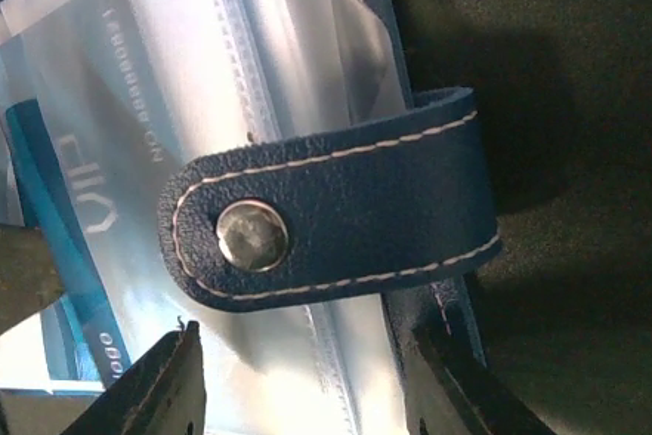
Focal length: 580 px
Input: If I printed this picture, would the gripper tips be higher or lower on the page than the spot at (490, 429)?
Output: higher
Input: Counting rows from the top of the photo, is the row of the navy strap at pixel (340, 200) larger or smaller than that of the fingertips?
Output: smaller
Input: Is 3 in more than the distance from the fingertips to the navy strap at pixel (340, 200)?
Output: yes
